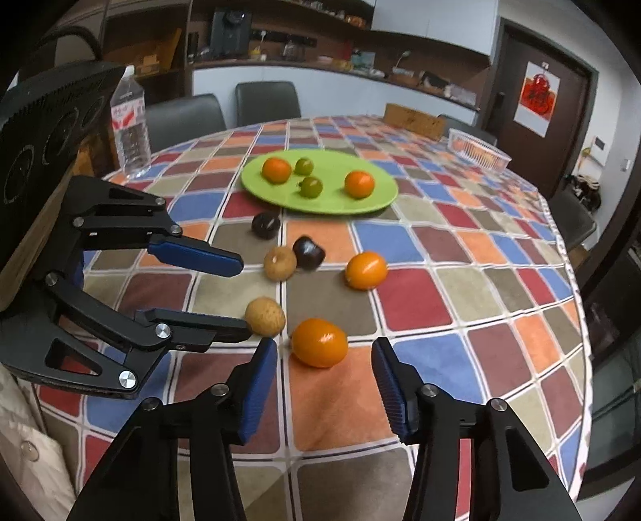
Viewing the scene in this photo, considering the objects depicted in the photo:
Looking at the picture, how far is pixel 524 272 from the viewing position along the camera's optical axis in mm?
267

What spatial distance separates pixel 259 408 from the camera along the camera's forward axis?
8.6cm

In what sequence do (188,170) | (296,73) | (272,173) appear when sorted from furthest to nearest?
(296,73), (188,170), (272,173)

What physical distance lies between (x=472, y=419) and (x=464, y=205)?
0.410 metres

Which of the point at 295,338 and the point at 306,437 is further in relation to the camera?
the point at 295,338

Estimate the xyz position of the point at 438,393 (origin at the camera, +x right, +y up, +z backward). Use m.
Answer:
(0.041, -0.042, -0.075)

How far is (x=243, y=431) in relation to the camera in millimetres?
65

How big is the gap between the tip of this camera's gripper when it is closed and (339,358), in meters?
0.022

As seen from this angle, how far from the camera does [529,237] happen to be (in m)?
0.353

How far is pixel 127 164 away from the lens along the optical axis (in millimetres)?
310

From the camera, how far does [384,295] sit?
207 millimetres

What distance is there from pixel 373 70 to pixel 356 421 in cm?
243.5

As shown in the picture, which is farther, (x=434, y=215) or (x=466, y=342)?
(x=434, y=215)

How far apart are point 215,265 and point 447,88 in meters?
2.286

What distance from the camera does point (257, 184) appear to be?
0.290 metres

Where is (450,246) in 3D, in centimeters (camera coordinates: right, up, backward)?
(15.6, 3.7, -27.6)

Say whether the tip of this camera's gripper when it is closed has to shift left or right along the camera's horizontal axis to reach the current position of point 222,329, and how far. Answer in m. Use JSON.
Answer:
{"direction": "left", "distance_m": 0.051}

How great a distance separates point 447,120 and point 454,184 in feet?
3.054

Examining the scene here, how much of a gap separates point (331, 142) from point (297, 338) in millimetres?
513

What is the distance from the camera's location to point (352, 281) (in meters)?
0.197

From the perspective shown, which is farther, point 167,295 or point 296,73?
point 296,73

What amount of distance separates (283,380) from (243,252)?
0.420 feet

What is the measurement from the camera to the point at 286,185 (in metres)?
0.319

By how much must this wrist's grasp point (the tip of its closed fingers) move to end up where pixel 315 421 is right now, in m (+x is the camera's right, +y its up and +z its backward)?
(-0.006, -0.050, 0.000)

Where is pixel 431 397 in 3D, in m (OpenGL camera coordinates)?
(0.037, -0.042, -0.073)

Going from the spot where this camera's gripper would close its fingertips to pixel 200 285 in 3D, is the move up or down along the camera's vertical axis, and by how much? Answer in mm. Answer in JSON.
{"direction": "up", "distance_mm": 28}

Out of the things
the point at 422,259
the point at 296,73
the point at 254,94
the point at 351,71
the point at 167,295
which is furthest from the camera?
the point at 351,71
